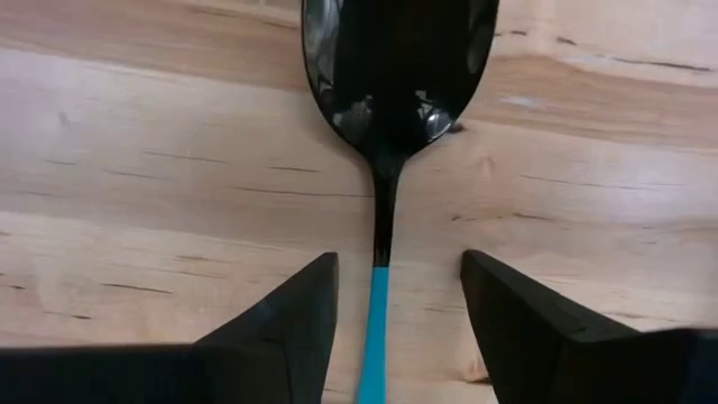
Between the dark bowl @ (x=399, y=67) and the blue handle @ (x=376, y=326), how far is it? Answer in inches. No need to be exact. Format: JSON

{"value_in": 3}

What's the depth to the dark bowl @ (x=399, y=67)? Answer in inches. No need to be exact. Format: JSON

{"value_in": 3}

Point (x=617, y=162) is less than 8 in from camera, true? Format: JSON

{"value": true}

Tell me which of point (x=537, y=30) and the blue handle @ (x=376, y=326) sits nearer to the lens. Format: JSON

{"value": "point (x=537, y=30)"}

